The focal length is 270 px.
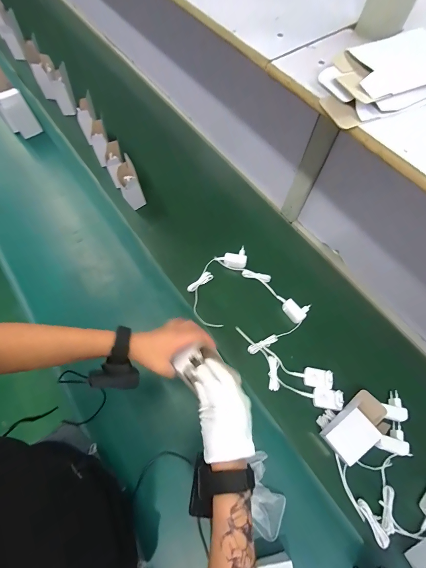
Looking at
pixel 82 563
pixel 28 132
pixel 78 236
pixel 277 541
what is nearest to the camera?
pixel 82 563

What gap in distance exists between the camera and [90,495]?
1.522ft

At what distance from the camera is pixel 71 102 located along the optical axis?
3.445ft

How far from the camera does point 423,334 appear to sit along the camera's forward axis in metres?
0.667

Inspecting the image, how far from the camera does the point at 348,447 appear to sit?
0.526 m

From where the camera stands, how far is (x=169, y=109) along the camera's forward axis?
2.991 ft

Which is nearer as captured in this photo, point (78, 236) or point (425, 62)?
point (425, 62)

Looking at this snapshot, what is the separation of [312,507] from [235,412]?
0.416 m

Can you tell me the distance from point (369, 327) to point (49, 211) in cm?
105.8

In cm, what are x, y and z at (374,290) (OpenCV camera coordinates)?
(44.6, 1.7, 74.4)

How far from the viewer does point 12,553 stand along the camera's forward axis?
1.319 feet

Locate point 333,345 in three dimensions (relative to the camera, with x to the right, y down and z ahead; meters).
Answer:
(0.335, 0.173, 0.749)

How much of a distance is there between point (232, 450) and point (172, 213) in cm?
91.4

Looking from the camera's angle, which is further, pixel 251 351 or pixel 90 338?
pixel 251 351

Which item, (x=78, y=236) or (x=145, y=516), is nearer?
(x=145, y=516)

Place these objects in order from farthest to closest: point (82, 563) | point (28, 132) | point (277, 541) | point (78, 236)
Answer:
point (28, 132) > point (78, 236) > point (277, 541) > point (82, 563)

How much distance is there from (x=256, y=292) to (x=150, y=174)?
59.7cm

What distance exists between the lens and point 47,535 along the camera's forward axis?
42.4 cm

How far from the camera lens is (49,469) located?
469 millimetres

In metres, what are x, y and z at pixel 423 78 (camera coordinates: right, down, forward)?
(0.265, -0.259, 0.339)

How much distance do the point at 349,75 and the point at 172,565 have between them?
879 mm

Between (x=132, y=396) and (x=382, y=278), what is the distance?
720 mm

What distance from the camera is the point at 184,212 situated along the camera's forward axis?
42.94 inches
